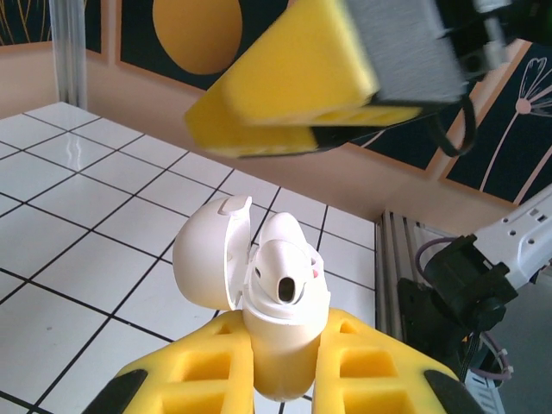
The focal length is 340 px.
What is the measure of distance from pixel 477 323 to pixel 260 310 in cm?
37.5

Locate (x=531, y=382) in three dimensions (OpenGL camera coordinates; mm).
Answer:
(347, -234, -456)

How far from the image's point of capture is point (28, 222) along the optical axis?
429 millimetres

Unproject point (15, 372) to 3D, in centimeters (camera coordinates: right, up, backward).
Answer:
(-22.5, -14.2, -29.5)

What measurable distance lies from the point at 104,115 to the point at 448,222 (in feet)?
2.582

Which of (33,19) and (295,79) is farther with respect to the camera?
(33,19)

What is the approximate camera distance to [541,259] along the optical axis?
0.351 meters

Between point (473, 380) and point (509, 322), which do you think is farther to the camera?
point (509, 322)

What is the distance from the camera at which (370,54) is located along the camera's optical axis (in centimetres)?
9.0

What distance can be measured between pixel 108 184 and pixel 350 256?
16.03 inches

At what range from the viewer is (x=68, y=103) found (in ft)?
2.332

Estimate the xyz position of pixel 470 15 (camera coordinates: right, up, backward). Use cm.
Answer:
(6.5, 6.4, -11.2)

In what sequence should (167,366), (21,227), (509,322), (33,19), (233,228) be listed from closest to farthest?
(167,366) < (233,228) < (21,227) < (509,322) < (33,19)

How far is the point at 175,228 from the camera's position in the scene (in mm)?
498

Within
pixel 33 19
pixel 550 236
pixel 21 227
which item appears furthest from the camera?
pixel 33 19

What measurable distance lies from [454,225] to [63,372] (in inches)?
27.89

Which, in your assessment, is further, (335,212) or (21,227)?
(335,212)

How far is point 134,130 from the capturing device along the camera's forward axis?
0.699m

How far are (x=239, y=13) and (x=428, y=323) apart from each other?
58.6 cm

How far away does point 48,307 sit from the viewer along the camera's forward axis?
34.9 cm

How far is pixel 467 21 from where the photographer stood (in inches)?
4.47

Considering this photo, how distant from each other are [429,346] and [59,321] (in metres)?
0.425

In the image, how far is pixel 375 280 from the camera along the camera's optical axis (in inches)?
21.13
